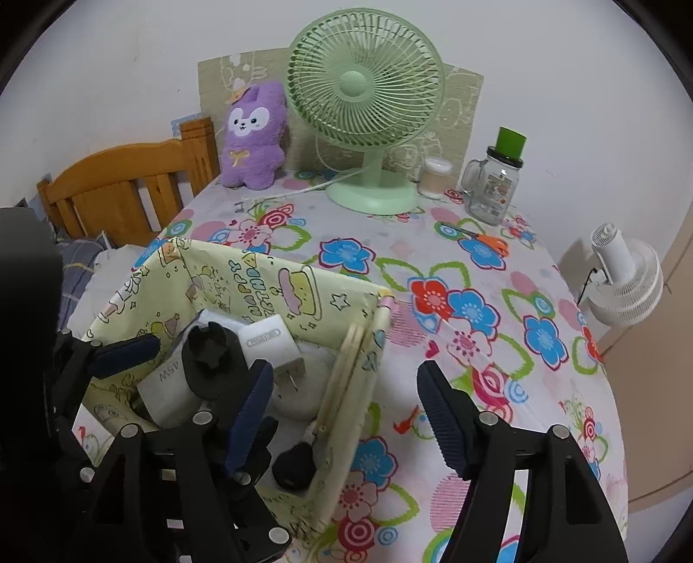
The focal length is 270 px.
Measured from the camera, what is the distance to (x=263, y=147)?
422mm

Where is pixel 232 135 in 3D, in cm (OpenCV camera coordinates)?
(-21.0, -30.2, 40.4)

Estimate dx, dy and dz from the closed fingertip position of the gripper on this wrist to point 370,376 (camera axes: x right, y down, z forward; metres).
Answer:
(0.012, 0.004, 0.003)

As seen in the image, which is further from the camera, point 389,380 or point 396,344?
point 396,344

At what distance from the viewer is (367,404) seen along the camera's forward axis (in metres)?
0.12

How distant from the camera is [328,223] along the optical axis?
1.297 feet

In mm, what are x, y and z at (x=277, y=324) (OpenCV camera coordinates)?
(-51, 21, 198)

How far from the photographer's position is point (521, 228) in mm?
458

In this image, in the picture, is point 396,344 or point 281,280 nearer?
point 281,280

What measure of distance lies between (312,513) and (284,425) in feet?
0.36

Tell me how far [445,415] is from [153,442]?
0.10 metres

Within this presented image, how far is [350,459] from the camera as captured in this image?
4.10 inches

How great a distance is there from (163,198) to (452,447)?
78.4 centimetres

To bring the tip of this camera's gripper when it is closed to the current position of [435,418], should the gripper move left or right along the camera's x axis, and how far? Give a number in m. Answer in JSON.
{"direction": "right", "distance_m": 0.034}

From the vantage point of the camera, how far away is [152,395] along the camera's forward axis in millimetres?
163

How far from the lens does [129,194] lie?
545 millimetres

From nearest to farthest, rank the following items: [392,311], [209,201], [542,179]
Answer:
[392,311] < [209,201] < [542,179]

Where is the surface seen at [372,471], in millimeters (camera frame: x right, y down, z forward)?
(21, 136, 175)

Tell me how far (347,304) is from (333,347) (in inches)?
2.05

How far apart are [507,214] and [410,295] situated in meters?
0.39

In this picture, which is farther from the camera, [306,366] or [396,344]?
[396,344]

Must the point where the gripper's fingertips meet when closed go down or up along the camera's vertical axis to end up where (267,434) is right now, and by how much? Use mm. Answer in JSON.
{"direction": "down", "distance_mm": 30}

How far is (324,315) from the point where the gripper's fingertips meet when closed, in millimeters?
74

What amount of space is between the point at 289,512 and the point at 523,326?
0.32 m

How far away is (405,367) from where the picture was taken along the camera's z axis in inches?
9.51

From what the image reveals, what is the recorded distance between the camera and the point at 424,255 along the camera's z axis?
0.36 meters

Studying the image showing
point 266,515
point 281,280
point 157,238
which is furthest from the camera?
point 157,238
